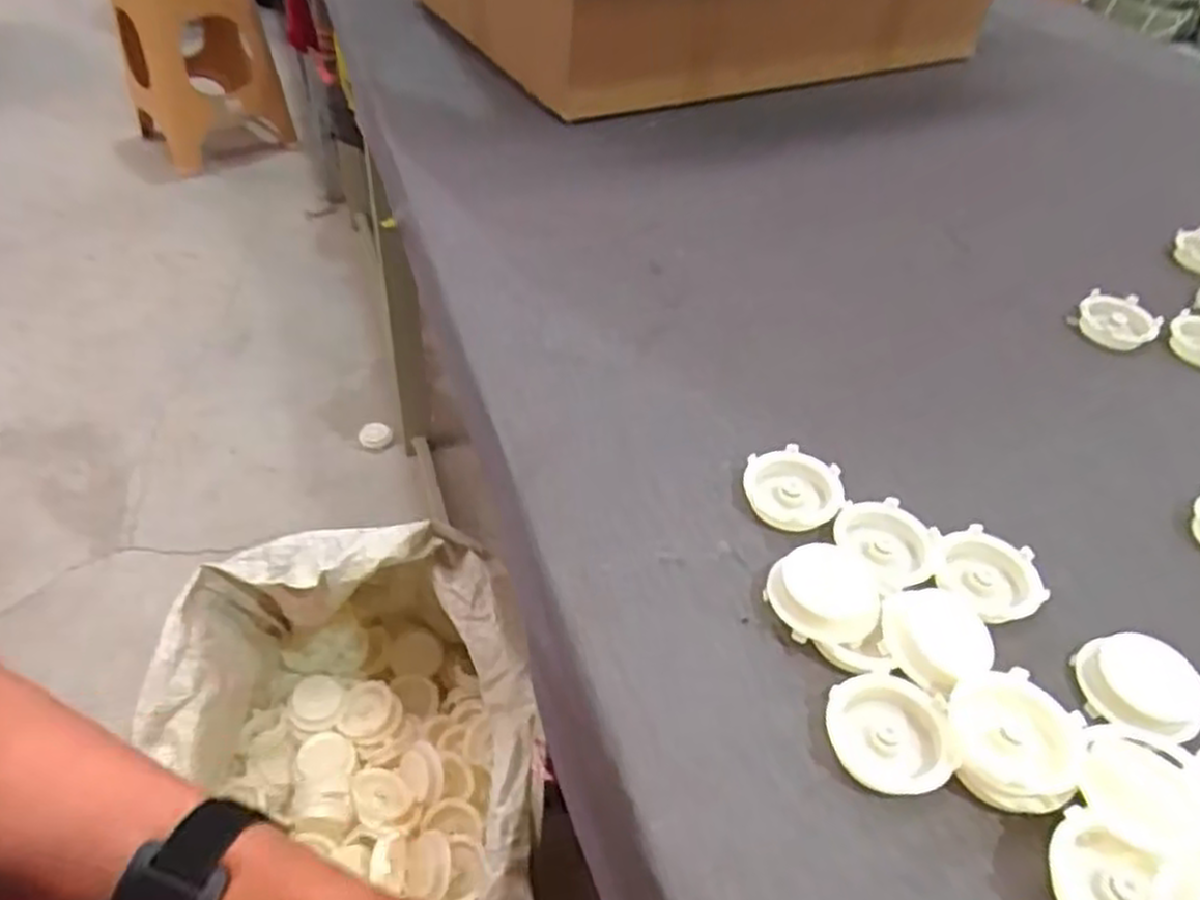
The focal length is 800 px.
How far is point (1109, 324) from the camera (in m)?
0.65
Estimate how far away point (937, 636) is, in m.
0.40
